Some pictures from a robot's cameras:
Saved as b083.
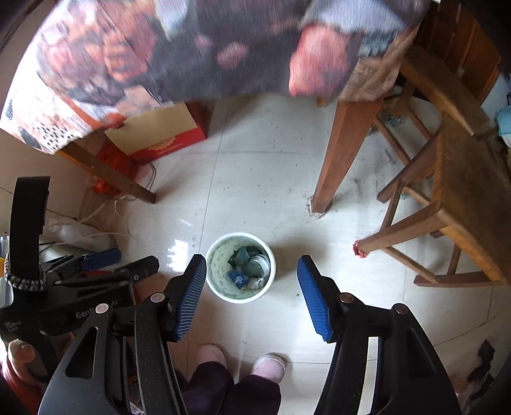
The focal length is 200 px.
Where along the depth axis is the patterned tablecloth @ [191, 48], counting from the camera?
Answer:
11.5 centimeters.
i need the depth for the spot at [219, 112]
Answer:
85.8 centimeters.
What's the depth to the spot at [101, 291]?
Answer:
11.4 centimeters.
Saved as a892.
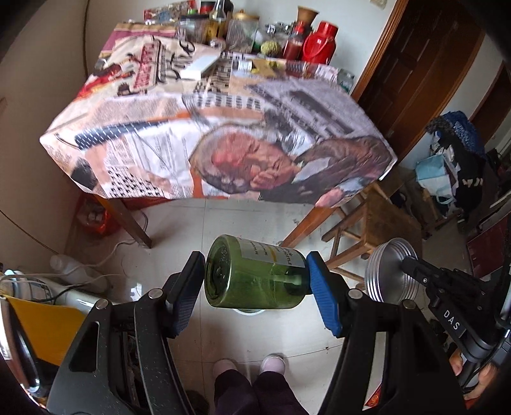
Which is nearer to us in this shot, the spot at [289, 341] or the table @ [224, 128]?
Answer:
The table @ [224, 128].
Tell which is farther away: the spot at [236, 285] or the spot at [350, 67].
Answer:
The spot at [350, 67].
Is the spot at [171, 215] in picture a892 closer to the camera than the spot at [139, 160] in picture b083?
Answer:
No.
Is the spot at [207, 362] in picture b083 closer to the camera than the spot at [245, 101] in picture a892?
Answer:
No.
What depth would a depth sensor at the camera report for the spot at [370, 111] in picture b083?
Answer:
17.7 centimeters.
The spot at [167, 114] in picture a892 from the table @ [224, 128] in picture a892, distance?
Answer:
10.1 centimeters.
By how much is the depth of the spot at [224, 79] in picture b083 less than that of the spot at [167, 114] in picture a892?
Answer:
11.8 centimeters.
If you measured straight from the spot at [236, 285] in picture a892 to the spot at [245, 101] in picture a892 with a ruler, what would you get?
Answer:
33.0 centimeters.
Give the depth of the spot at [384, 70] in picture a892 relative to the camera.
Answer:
122.6 centimeters.
